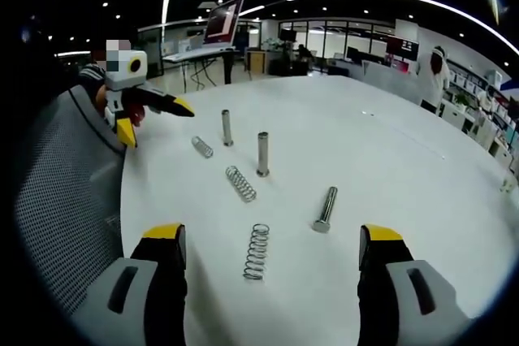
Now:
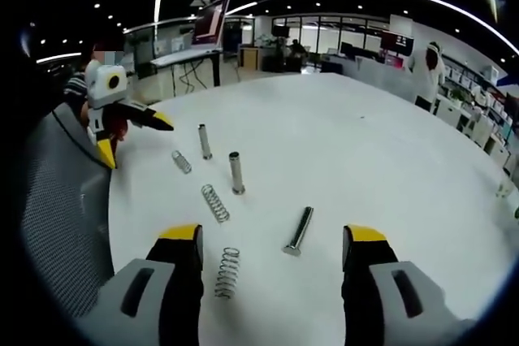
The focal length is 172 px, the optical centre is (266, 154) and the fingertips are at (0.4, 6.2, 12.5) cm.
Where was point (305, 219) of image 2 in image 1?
[331, 198]
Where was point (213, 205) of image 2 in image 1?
[238, 185]
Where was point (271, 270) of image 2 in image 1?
[301, 245]
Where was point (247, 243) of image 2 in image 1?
[275, 220]
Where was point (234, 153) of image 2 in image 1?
[263, 133]
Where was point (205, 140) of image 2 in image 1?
[228, 127]
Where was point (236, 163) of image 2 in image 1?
[264, 143]
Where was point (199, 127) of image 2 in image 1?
[222, 112]
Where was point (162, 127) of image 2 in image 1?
[183, 113]
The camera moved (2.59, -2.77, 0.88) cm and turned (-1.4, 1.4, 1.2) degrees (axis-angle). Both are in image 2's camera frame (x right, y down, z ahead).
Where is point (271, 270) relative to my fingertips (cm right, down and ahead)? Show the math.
Match in image 1: (301, 245)
Lens distortion: too large to triangulate
Depth ≈ 13.5 cm
Right of the camera ≈ 0.5 cm
Down from the camera ≈ 10.9 cm
Offset = (right, down, depth) − fingertips = (0.5, 10.9, 13.5) − (0.4, 6.2, 12.5) = (0.1, 4.7, 1.0) cm
Would closing now pinch that exact spot? no
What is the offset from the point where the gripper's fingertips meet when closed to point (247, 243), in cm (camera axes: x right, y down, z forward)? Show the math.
Match in image 1: (275, 220)
Lens distortion: too large to triangulate
Depth ≈ 15.9 cm
Right of the camera ≈ -1.9 cm
Down from the camera ≈ 9.1 cm
Offset = (right, down, depth) − fingertips = (-1.9, 9.1, 15.9) − (0.4, 6.2, 12.5) = (-2.3, 2.9, 3.4) cm
Would closing now pinch that exact spot? no
